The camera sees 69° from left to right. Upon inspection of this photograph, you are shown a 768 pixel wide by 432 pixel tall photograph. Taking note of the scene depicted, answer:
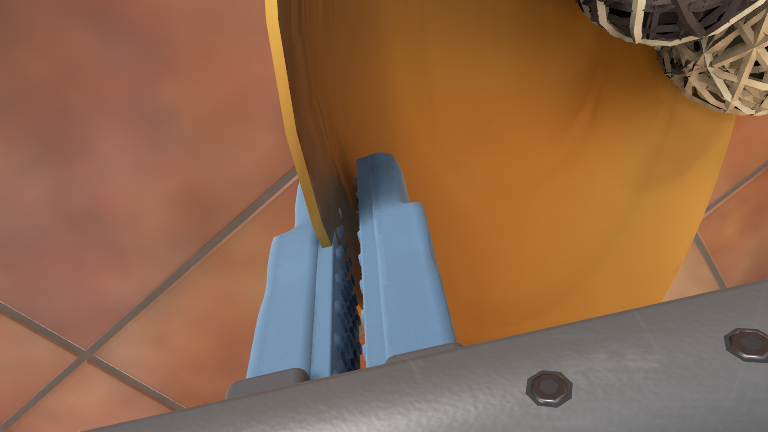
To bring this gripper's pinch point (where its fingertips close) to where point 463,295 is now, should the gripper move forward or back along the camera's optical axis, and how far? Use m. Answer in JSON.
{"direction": "forward", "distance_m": 0.049}

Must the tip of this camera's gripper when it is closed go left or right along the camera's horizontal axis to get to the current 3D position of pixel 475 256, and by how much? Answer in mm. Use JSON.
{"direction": "right", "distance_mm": 42}

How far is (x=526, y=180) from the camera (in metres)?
0.243

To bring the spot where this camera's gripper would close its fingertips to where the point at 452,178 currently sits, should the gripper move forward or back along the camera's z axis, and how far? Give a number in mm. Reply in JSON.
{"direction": "forward", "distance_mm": 52}

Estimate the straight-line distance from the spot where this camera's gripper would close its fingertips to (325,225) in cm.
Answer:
4.0

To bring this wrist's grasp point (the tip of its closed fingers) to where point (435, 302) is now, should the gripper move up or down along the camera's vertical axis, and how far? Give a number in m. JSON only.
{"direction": "down", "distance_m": 0.021}

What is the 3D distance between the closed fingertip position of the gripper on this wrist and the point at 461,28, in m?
0.079

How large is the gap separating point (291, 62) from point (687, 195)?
26.1 centimetres

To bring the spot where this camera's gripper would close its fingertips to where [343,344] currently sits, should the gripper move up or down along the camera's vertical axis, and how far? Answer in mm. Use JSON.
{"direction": "down", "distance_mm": 30}

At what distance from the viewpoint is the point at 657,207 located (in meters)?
0.290

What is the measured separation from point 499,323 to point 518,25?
116mm

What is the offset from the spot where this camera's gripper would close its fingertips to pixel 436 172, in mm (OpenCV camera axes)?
(26, -9, 43)

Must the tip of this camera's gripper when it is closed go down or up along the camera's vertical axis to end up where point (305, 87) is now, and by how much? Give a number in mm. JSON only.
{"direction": "up", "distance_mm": 20}

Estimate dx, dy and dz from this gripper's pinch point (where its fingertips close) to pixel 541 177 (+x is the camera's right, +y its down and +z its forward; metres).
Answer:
(0.079, -0.011, 0.099)

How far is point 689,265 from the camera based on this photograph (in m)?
0.551

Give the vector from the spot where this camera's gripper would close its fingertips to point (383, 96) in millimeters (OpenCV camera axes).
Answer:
(8, -29, 12)

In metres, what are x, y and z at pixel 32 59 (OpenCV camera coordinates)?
(-0.209, -0.093, 0.332)

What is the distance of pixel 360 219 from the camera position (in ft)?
0.396

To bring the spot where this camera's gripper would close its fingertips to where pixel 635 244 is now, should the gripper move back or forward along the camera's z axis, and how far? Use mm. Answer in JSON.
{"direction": "forward", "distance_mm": 129}
